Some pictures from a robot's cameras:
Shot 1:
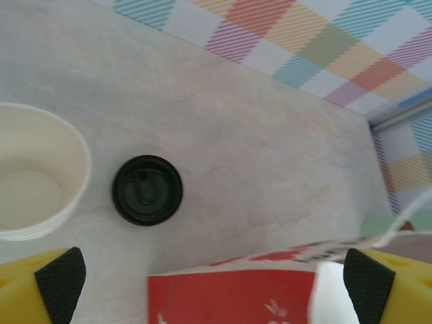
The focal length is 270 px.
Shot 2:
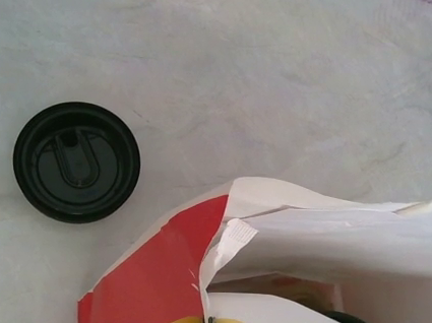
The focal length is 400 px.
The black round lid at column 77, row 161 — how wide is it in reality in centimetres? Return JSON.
{"value_cm": 8.9}
